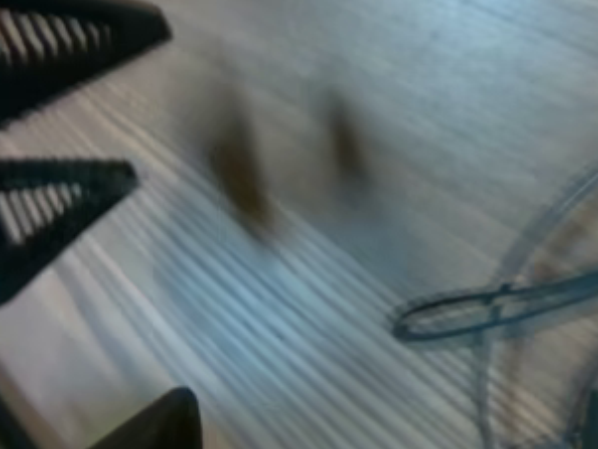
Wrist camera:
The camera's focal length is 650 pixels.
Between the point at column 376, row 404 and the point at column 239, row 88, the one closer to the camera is the point at column 376, row 404.
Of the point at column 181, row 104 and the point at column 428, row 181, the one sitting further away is the point at column 181, row 104.
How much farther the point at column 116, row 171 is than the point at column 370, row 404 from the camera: 0.05 metres.
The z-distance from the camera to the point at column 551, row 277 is 0.21 metres.
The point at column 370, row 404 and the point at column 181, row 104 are 0.17 metres apart.
